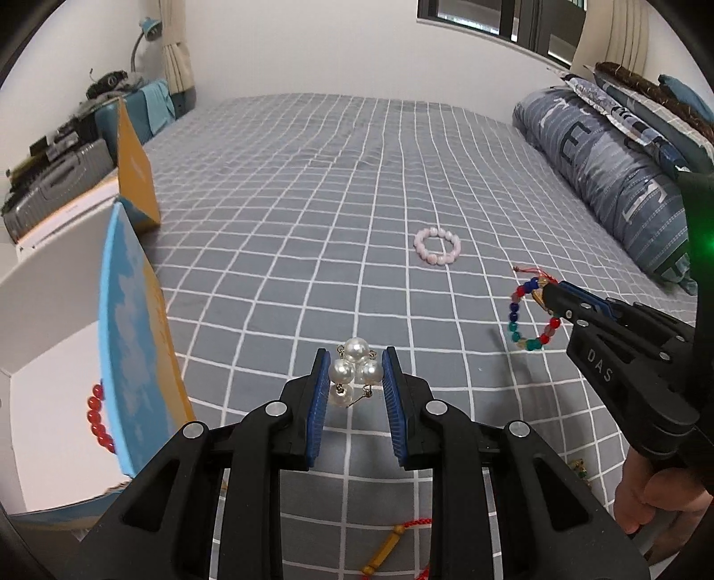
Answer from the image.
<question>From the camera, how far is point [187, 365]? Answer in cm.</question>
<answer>20.6cm</answer>
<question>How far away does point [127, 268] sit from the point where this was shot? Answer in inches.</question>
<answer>6.1in</answer>
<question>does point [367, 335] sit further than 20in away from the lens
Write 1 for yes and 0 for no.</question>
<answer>0</answer>
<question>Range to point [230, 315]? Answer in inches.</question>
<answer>9.6in</answer>
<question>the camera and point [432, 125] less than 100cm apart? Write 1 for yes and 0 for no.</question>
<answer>1</answer>
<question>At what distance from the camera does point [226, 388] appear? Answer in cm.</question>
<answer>19.7cm</answer>
